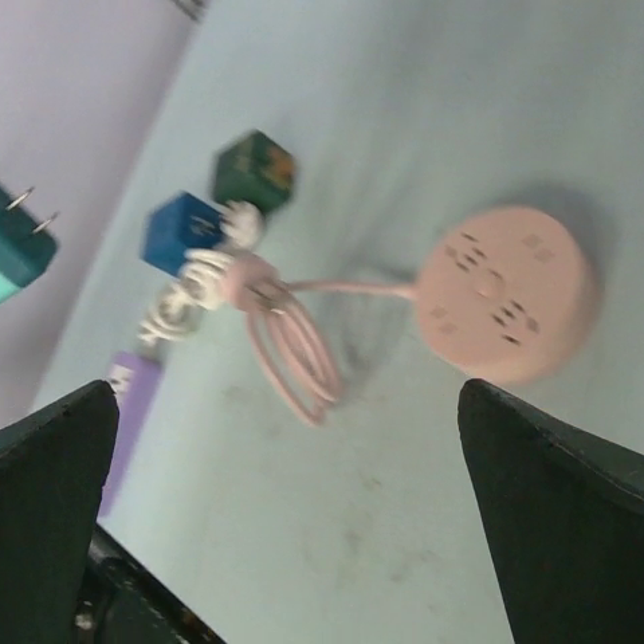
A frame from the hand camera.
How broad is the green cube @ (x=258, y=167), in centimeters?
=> Looks like 7.2 centimeters.
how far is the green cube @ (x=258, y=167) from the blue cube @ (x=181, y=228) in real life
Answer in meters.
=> Approximately 0.097 meters.
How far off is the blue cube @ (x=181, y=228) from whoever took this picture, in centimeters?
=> That's 54.7 centimeters.
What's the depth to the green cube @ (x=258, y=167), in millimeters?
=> 507 millimeters.
